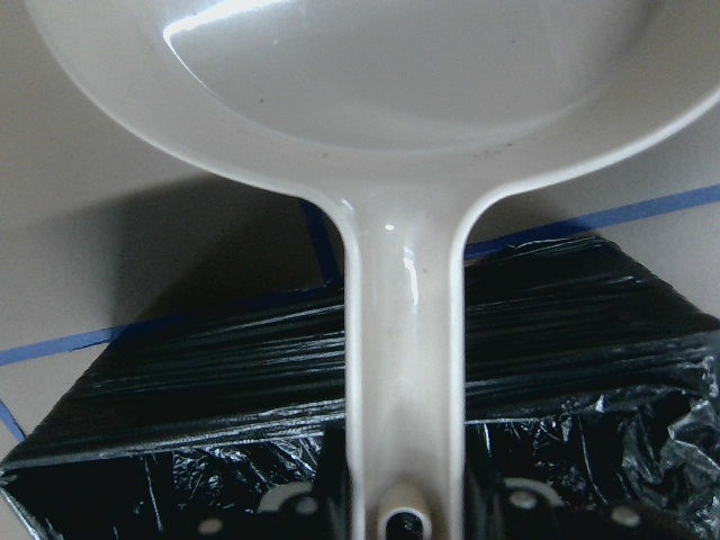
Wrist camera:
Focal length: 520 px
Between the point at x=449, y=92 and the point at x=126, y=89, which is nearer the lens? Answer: the point at x=126, y=89
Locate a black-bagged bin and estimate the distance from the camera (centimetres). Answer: x=563, y=371, 20 cm
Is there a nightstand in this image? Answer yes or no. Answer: no
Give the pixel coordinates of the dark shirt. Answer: dark shirt not found
